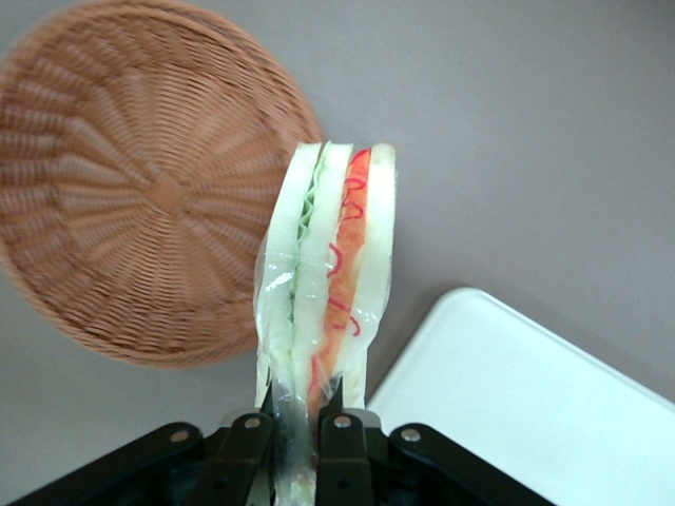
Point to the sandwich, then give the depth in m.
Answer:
(325, 285), 0.147 m

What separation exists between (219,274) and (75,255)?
13.6 cm

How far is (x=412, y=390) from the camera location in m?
0.405

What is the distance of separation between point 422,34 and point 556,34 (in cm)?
11.0

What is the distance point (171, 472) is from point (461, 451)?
0.073 m

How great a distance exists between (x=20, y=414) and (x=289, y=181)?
456 millimetres

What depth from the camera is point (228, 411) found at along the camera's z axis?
0.422 meters

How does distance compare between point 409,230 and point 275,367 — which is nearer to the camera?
point 275,367

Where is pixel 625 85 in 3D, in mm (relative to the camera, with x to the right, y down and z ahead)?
(239, -145, 341)

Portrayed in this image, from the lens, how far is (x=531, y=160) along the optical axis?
357 millimetres

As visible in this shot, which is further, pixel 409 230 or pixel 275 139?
pixel 409 230

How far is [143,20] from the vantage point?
0.303 m

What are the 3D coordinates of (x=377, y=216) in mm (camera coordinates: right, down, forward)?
(14, -17, 161)

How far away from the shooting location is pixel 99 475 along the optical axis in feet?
0.307

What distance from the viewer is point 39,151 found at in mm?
351

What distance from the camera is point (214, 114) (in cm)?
34.6

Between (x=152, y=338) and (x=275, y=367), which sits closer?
(x=275, y=367)

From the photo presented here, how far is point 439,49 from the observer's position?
1.118 ft
